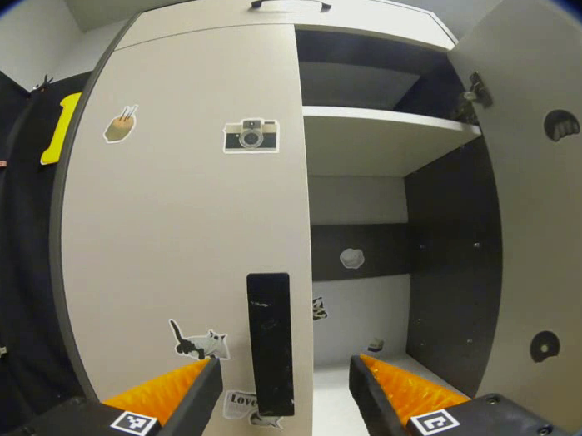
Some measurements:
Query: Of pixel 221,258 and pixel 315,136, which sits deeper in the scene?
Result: pixel 315,136
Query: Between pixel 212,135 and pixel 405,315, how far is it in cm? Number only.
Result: 54.0
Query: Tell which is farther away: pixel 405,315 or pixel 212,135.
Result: pixel 405,315
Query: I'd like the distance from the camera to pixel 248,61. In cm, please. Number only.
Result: 24.4
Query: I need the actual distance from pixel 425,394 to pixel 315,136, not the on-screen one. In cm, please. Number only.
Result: 32.9
